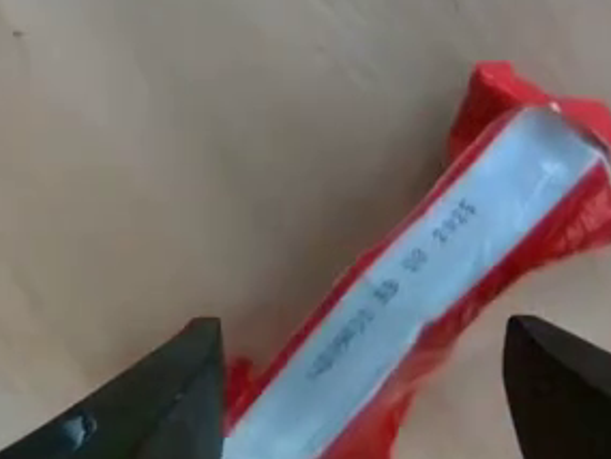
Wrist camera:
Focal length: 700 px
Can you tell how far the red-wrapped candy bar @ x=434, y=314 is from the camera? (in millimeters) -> 99 mm, roughly.
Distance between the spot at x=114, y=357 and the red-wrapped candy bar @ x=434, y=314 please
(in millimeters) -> I get 72 mm.
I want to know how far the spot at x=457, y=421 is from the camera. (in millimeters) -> Its depth is about 132 mm.
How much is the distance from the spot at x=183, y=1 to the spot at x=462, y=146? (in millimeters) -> I'd say 55 mm.
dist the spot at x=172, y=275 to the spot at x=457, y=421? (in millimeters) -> approx 61 mm
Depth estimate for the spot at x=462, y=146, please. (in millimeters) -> 112 mm, roughly.
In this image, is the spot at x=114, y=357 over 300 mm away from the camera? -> No.
